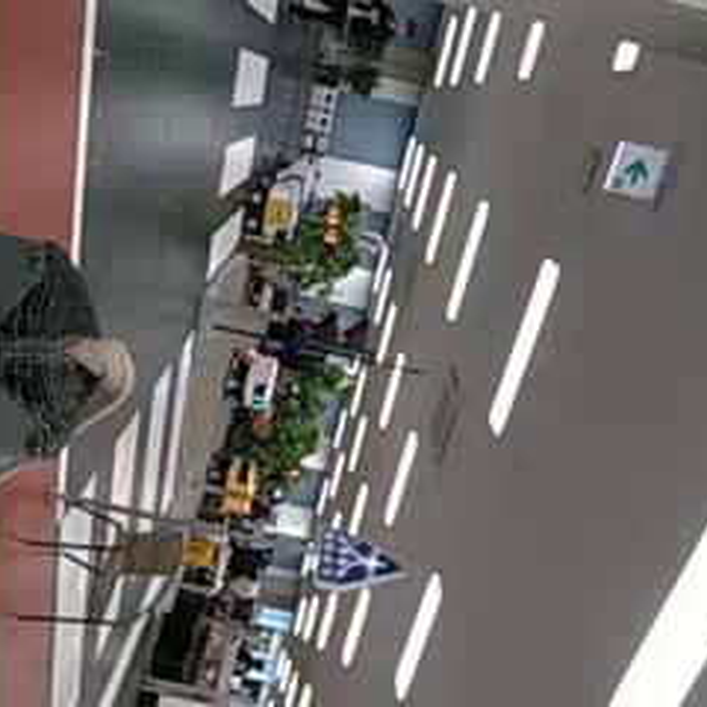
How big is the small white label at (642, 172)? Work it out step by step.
Actual span: about 23.8 cm
Endpoints: (610, 165), (661, 177)
Span in the image = sqrt((661 - 610)^2 + (177 - 165)^2) = 52 px
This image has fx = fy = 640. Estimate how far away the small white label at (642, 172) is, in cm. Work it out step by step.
Depth = focal length * actual span / span in the image = 640 * 23.8 / 52 = 292.9 cm
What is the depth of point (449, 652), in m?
4.673
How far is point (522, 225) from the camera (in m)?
5.070
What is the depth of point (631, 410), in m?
2.848
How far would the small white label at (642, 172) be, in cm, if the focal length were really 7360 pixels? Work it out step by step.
Depth = focal length * actual span / span in the image = 7360 * 23.8 / 52 = 3368.6 cm
